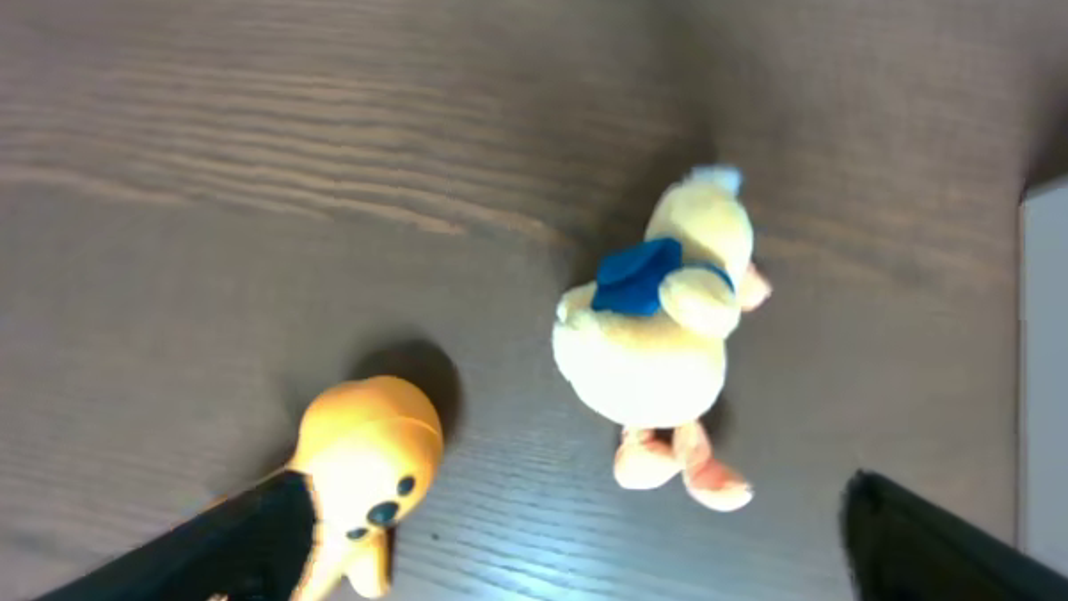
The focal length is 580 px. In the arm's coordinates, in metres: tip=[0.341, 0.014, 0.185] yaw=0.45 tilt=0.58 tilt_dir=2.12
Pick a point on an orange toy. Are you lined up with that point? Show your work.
Orange toy: pixel (363, 450)
Spot straight below the gripper: (593, 413)
Offset right in the picture ≈ -0.091 m
Offset up in the picture ≈ -0.012 m
Picture right, in the arm's axes = (cos(yaw), sin(yaw)) = (cos(0.45), sin(0.45)) = (0.900, 0.435)
Picture up, in the arm's axes = (-sin(yaw), cos(yaw)) = (-0.435, 0.900)
Move = offset right · picture right + offset up · picture up = -0.091 · (0.900, 0.435) + (-0.012) · (-0.435, 0.900) = (-0.077, -0.050) m
Goal = tip + move = (0.341, 0.014) + (-0.077, -0.050) = (0.264, -0.036) m
Length of the move = √((-0.077)² + (-0.050)²) = 0.092 m
Lined up (within 0.02 m)? 0.092 ≥ 0.02, so no
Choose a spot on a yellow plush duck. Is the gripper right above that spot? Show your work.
Yellow plush duck: pixel (658, 326)
Spot straight below the gripper: (593, 413)
Offset right in the picture ≈ 0.027 m
Offset up in the picture ≈ 0.040 m
Picture right, in the arm's axes = (cos(yaw), sin(yaw)) = (cos(0.45), sin(0.45)) = (0.900, 0.435)
Picture up, in the arm's axes = (-sin(yaw), cos(yaw)) = (-0.435, 0.900)
Move = offset right · picture right + offset up · picture up = 0.027 · (0.900, 0.435) + 0.040 · (-0.435, 0.900) = (0.007, 0.048) m
Goal = tip + move = (0.341, 0.014) + (0.007, 0.048) = (0.348, 0.062) m
Length of the move = √(0.007² + 0.048²) = 0.049 m
Lined up (within 0.02 m)? 0.049 ≥ 0.02, so no
